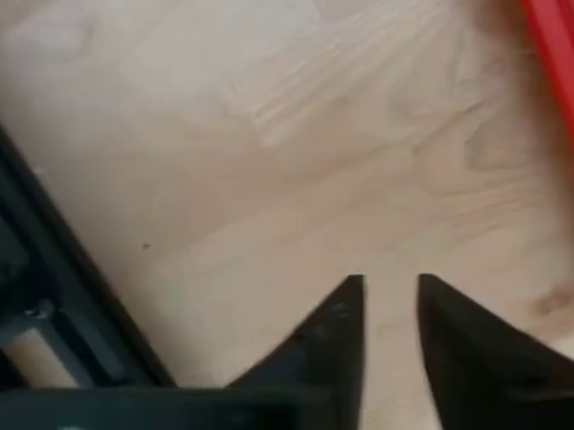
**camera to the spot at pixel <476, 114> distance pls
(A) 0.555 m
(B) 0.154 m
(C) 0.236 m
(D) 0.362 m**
(B)

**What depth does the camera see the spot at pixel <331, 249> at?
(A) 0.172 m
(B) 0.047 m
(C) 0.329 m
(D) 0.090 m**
(A)

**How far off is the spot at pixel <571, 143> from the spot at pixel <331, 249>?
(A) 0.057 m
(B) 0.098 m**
(B)

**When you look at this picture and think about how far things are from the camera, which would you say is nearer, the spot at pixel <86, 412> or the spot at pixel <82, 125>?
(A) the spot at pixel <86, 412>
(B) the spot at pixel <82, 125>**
(A)

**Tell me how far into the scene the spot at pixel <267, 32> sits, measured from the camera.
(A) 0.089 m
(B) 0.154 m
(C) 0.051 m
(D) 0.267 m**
(B)

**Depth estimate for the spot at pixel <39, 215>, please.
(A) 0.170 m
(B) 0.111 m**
(A)

